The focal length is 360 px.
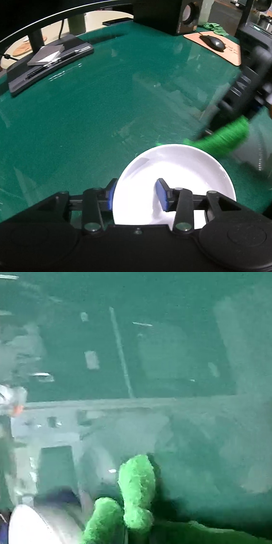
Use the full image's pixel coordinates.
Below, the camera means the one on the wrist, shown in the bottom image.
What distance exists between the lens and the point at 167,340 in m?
0.171

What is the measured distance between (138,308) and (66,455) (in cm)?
12.7

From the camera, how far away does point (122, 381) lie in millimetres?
202

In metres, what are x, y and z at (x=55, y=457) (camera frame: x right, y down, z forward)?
(-0.065, 0.039, 0.279)

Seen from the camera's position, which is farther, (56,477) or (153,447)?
(56,477)

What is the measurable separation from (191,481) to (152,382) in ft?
0.176

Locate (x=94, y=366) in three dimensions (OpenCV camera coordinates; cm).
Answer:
(-2.7, -2.7, 22.6)

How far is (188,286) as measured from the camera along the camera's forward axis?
0.159 metres

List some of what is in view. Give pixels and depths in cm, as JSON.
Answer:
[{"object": "cloth", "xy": [136, 488], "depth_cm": 16.2}]

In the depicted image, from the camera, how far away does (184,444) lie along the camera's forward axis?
16.5 centimetres

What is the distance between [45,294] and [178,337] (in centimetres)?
16.1

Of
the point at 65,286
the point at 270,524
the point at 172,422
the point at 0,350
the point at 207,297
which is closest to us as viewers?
the point at 270,524

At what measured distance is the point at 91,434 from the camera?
0.762 ft

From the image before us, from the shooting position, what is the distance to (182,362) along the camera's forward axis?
16.4cm

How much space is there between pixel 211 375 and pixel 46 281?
0.190 metres

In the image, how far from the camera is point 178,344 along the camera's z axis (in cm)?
16.6

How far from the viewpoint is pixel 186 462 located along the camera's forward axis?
0.164 m

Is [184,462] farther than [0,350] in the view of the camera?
No
